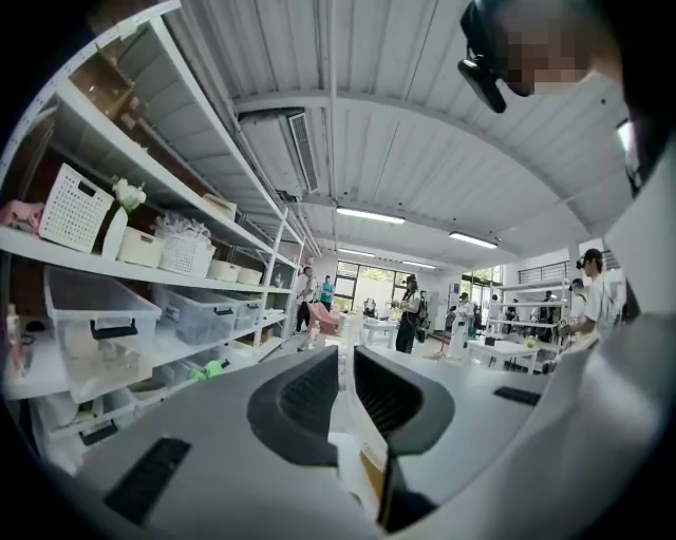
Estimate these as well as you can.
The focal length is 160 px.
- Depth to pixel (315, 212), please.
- 3.57 m
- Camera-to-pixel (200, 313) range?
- 0.72 m
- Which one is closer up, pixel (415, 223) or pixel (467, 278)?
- pixel (415, 223)
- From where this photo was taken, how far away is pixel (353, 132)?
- 1.49 m
